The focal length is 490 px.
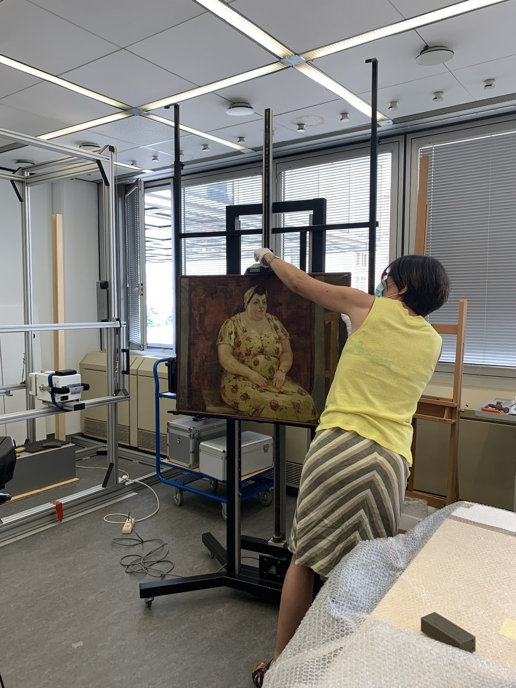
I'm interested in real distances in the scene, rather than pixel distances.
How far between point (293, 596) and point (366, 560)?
537 millimetres

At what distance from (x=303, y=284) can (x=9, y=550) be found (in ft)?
7.80

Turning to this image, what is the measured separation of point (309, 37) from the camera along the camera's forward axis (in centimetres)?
227

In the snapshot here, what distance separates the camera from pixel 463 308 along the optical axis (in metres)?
2.73

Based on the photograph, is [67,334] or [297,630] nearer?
[297,630]

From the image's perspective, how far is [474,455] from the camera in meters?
3.15

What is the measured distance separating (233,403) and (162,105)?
6.67 feet

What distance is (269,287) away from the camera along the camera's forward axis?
2.04 metres

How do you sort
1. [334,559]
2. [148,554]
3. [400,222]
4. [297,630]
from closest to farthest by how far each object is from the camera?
1. [297,630]
2. [334,559]
3. [148,554]
4. [400,222]

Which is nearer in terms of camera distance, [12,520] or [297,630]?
[297,630]

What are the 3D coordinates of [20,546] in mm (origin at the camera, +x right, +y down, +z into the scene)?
(-1377, 1174, 2867)

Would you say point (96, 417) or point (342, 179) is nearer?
point (342, 179)

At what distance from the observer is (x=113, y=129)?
3527 millimetres

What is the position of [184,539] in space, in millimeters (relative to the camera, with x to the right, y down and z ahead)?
(-440, 1170, 2959)

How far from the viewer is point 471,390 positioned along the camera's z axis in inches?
127

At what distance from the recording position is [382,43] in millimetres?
2305

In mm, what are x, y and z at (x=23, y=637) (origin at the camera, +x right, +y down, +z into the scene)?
(-983, 1230, 2068)

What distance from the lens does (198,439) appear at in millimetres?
3514

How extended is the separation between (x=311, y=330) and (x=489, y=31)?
1.57 metres

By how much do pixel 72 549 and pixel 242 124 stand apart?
290 cm

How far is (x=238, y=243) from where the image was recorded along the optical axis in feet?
7.39

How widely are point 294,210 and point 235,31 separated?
86 cm

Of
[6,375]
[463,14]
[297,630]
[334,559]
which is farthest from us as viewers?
[6,375]
